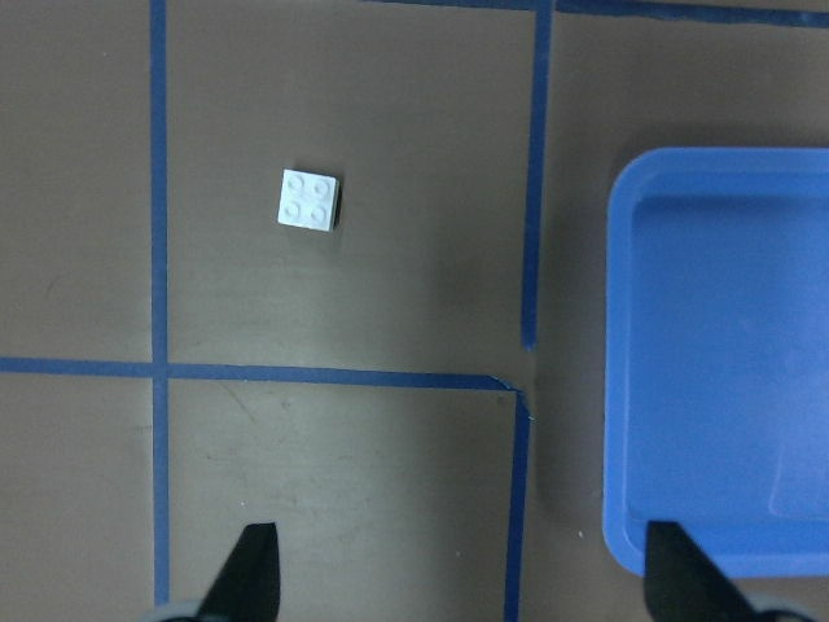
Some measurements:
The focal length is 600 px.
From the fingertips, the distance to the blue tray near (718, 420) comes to 31 cm.
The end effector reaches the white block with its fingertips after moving 8 cm to the left, 11 cm up and 22 cm forward.
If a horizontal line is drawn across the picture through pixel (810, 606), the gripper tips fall above it.
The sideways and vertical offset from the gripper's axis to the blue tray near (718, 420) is 19 cm to the right and 4 cm down.
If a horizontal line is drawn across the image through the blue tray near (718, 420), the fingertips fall below it.
